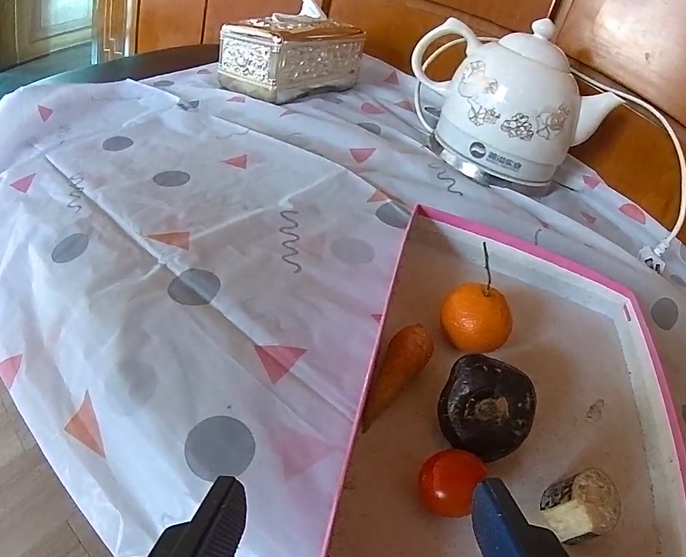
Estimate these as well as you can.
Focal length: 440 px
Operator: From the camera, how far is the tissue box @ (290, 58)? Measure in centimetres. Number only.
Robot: 48.6
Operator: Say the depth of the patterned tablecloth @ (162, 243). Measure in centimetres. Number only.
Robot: 26.8
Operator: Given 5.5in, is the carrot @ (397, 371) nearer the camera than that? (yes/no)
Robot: No
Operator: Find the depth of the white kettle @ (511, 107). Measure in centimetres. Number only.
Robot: 39.5
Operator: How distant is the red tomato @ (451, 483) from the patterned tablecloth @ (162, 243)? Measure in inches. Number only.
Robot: 8.7
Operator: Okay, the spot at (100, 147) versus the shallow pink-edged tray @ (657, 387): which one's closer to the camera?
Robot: shallow pink-edged tray @ (657, 387)
